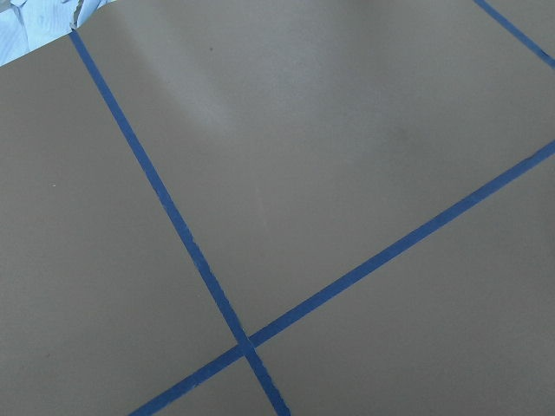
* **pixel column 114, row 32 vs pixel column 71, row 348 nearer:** pixel column 71, row 348
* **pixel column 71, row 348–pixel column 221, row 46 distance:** 32.9 centimetres
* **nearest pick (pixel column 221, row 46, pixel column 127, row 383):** pixel column 127, row 383
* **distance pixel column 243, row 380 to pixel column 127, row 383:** 9.3 centimetres
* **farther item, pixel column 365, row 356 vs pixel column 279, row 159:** pixel column 279, row 159
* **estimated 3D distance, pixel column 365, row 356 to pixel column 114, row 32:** 42.9 centimetres
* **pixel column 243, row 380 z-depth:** 31.6 centimetres
